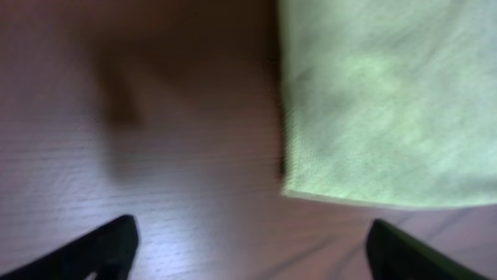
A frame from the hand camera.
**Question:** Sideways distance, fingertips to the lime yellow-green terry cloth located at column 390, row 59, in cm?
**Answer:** 10.5 right

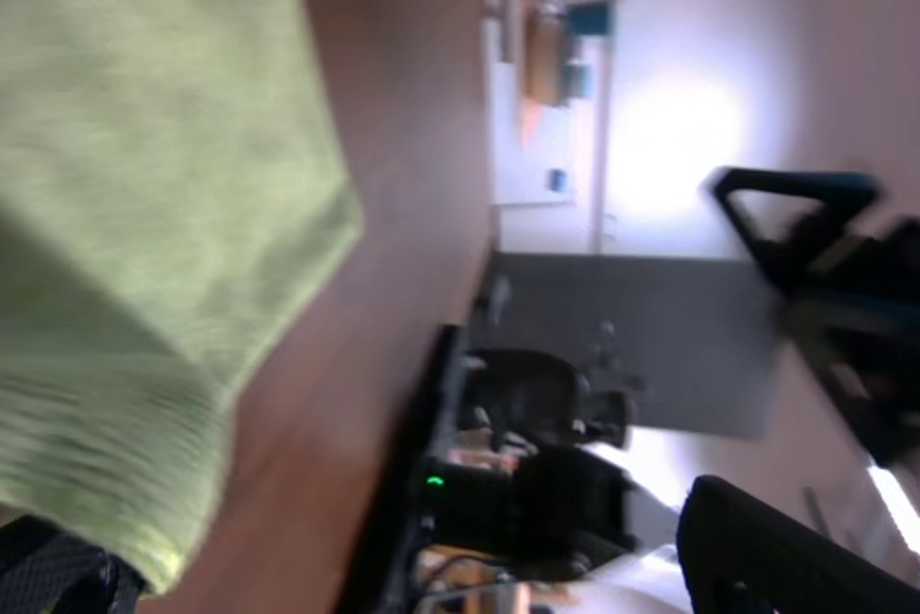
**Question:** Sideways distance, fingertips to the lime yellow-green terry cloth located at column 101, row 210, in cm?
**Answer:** 9.0 left

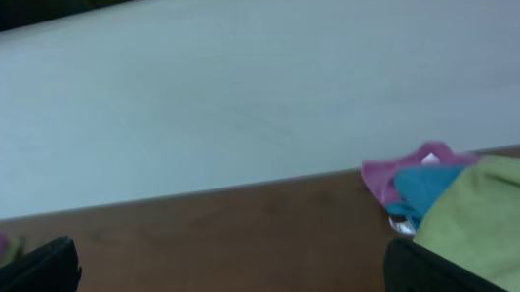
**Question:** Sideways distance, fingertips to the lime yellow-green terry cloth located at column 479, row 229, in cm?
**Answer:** 30.9 right

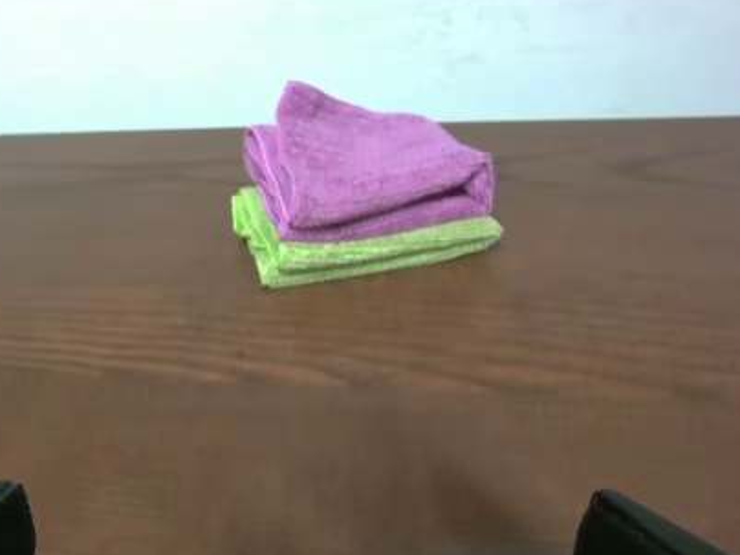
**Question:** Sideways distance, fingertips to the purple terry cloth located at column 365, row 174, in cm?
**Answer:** 4.1 right

